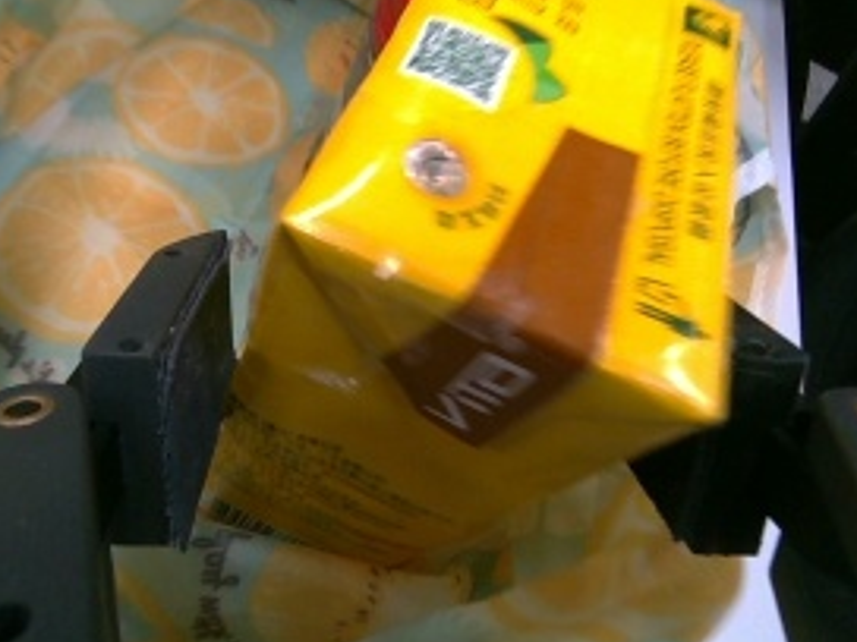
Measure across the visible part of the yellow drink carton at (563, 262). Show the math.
True size ≈ 4.0 cm
Edges: (294, 191), (729, 307)
Size in the image = √((729 − 294)² + (307 − 191)²) = 450 px
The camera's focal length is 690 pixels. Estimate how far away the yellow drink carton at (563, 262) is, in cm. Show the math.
Distance = focal length × true size ÷ size in the image = 690 × 4.0 ÷ 450 = 6.1 cm
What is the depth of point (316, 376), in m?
0.07
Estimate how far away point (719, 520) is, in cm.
7.6
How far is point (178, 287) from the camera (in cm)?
8.4
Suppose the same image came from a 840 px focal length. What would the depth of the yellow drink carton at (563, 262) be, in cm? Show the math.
Distance = focal length × true size ÷ size in the image = 840 × 4.0 ÷ 450 = 7.5 cm
